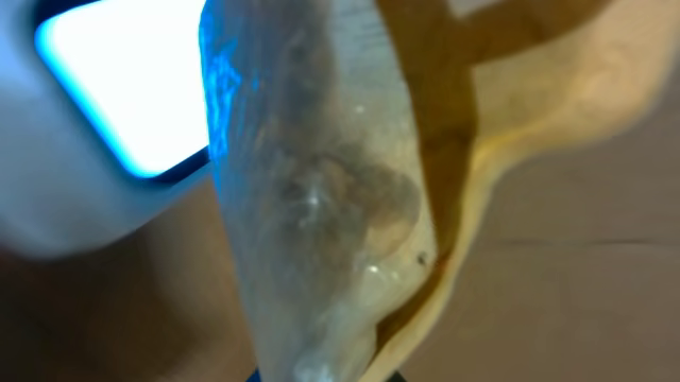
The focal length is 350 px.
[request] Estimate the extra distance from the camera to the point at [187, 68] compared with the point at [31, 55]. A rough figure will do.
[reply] 32 mm
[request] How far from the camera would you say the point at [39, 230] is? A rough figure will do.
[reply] 145 mm
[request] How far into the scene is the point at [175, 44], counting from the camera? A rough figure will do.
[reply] 136 mm
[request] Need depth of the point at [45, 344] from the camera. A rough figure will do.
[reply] 150 mm
